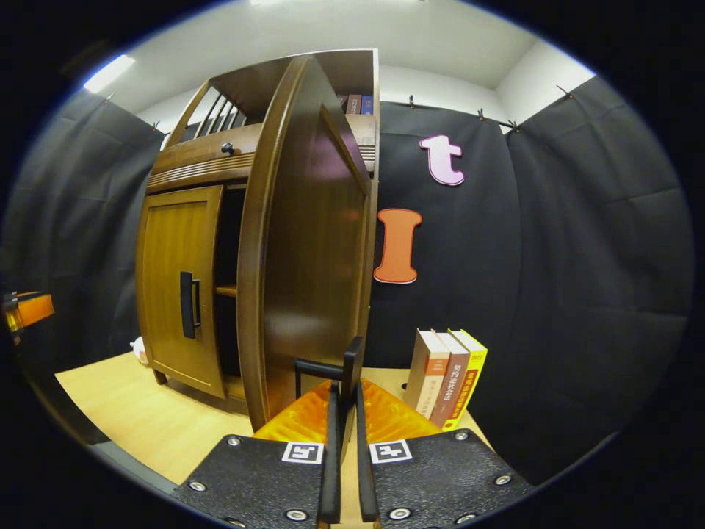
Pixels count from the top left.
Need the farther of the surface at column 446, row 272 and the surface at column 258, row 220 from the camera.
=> the surface at column 446, row 272
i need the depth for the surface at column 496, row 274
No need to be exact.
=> about 0.87 m
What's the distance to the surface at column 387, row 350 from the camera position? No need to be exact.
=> about 0.95 m
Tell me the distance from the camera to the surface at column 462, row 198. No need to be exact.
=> about 0.91 m
